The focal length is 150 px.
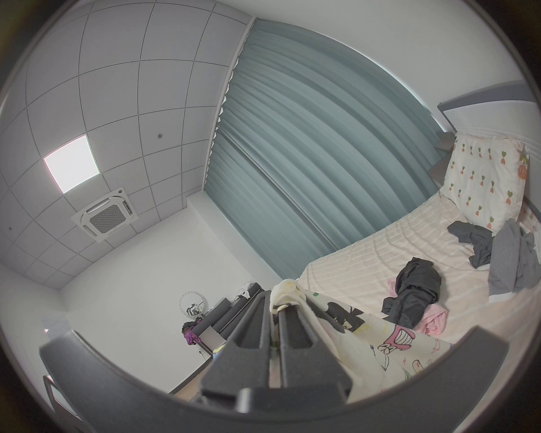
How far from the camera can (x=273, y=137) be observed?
1.615 metres

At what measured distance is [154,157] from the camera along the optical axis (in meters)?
1.679

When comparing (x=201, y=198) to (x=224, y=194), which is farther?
(x=201, y=198)

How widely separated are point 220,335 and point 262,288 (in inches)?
46.30

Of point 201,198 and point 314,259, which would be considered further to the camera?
point 201,198

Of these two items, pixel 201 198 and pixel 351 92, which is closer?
pixel 351 92

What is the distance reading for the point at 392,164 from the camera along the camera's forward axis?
100.5cm

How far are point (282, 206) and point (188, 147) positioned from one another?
1.800 m

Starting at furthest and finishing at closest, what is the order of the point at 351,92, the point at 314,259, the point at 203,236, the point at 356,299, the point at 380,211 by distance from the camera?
the point at 203,236 → the point at 314,259 → the point at 380,211 → the point at 351,92 → the point at 356,299

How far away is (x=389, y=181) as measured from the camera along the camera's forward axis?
108.7cm

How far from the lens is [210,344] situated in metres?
1.890

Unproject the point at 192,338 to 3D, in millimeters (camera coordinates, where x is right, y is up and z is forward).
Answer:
(-1258, -1983, 1761)

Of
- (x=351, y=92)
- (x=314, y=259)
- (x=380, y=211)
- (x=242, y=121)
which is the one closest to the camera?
(x=351, y=92)

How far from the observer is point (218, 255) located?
298.1 cm

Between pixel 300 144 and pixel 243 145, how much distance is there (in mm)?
892

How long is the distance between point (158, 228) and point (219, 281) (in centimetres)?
179.1

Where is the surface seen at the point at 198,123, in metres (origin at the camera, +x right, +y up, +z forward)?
(-1.079, 1.403, 1.816)

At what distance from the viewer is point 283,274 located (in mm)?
2871

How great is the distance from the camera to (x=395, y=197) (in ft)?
3.637

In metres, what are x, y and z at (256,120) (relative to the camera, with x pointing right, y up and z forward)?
(-0.165, 1.202, 1.618)

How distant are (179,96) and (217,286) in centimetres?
320.4

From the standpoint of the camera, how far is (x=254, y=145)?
1827 mm

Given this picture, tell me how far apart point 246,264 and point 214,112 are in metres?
2.806
